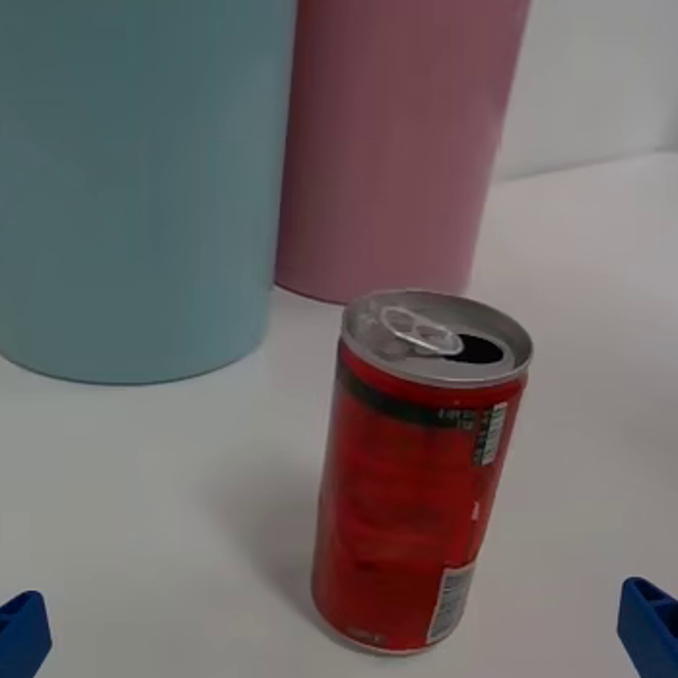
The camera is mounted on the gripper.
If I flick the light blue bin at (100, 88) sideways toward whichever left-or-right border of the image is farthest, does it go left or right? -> right
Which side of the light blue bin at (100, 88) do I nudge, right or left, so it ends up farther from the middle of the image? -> right
